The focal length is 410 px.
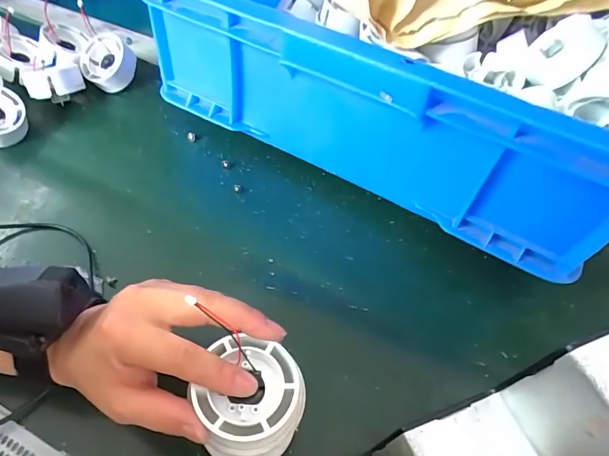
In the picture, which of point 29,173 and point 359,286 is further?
point 29,173

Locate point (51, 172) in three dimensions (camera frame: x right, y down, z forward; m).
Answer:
(-0.248, -0.054, 0.393)

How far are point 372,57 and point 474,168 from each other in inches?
4.13

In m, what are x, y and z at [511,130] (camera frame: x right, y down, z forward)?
(0.125, -0.058, 0.265)

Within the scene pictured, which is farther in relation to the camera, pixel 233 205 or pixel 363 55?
pixel 233 205

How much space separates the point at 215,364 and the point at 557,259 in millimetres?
260

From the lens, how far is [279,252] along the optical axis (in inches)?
13.95

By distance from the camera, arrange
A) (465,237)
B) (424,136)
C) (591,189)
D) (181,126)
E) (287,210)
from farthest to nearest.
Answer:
(181,126)
(287,210)
(465,237)
(424,136)
(591,189)

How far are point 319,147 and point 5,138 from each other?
1.018ft

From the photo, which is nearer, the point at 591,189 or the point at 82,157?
the point at 591,189

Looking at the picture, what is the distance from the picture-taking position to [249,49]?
12.78 inches

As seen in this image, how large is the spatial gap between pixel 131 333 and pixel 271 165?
0.812 ft

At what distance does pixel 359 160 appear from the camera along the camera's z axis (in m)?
0.353

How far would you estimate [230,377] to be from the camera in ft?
0.652

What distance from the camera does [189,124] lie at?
1.386 ft

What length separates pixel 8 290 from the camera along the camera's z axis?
20.3cm

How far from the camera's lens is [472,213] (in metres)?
0.330

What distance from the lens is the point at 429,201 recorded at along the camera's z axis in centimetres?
34.2

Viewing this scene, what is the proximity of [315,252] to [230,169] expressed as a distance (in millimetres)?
121

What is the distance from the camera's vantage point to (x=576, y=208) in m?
0.281

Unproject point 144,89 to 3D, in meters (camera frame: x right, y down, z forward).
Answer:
(-0.179, -0.154, 0.462)

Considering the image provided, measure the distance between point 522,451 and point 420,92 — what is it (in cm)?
20.6

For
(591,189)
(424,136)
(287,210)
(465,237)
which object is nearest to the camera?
(591,189)
